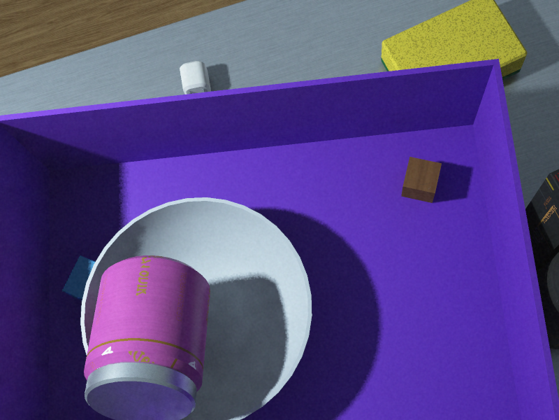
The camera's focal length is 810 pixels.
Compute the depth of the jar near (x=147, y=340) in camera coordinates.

571 mm from the camera.

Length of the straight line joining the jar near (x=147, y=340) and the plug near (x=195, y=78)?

Just about 271 mm.

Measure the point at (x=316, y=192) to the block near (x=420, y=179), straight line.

roughly 94 mm

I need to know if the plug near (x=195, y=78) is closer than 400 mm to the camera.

no

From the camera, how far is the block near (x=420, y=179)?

I'd estimate 689 mm.

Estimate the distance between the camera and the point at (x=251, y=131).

Depth: 703 mm.

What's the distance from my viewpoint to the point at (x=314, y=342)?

Its depth is about 685 mm.

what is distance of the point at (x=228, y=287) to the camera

Depth: 702 mm.

